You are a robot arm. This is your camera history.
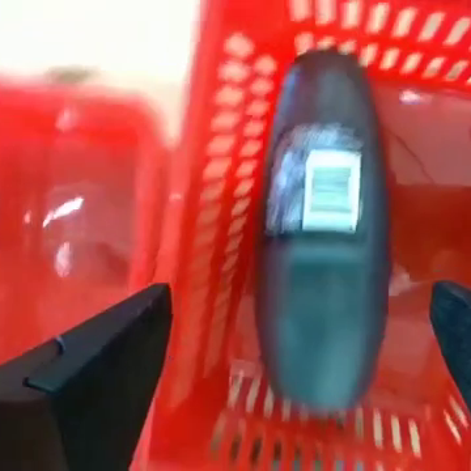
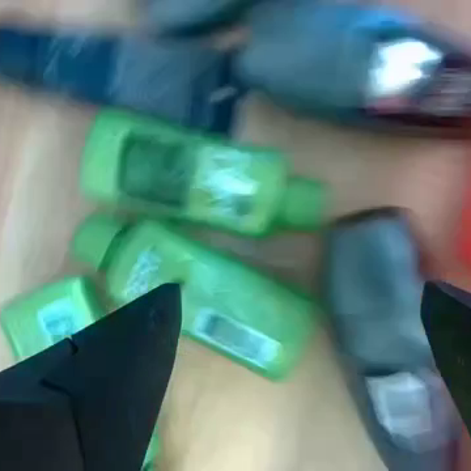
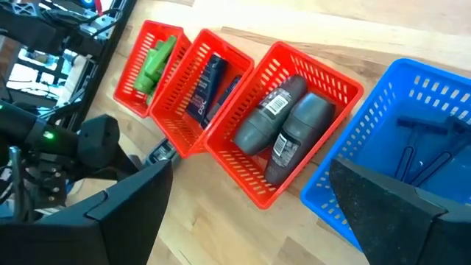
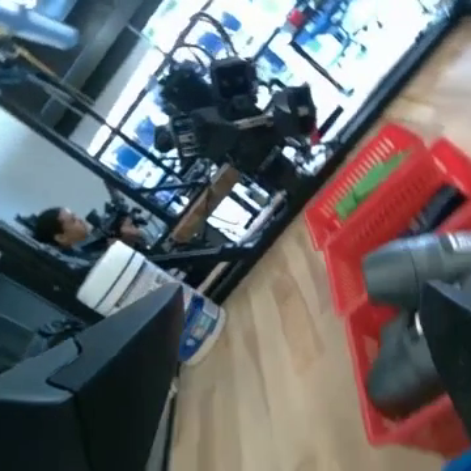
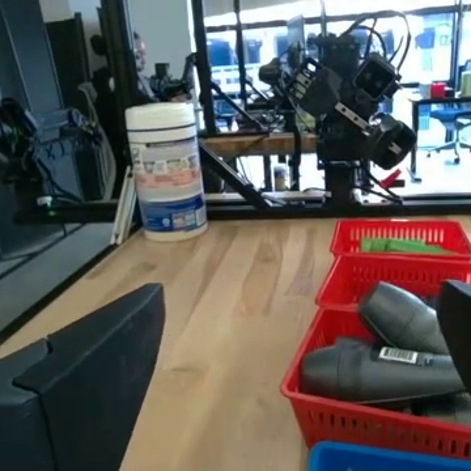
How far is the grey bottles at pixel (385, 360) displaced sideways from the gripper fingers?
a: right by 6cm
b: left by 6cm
a: right by 6cm
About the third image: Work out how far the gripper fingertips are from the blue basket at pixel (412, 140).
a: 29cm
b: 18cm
b: 18cm
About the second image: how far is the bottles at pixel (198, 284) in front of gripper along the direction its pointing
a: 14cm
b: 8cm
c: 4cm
c: 4cm
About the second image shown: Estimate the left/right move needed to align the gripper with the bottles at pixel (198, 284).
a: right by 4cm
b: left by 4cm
b: left by 4cm
